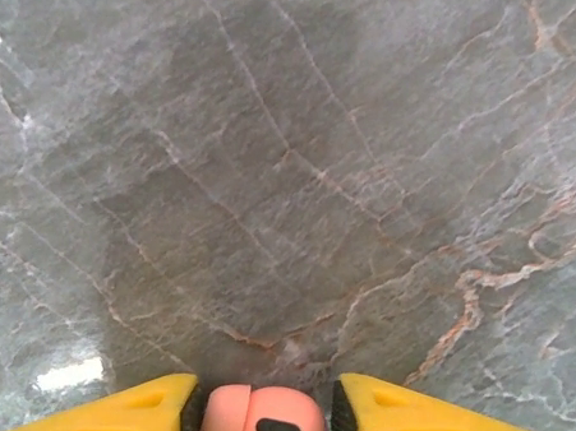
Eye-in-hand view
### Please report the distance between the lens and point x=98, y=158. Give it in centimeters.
8.0 cm

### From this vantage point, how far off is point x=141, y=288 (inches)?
3.4 in

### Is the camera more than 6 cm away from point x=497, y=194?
yes

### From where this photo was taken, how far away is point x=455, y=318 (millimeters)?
92 mm

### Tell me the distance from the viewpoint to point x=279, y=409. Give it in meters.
0.086 m

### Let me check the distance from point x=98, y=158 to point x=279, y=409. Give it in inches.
2.1 in

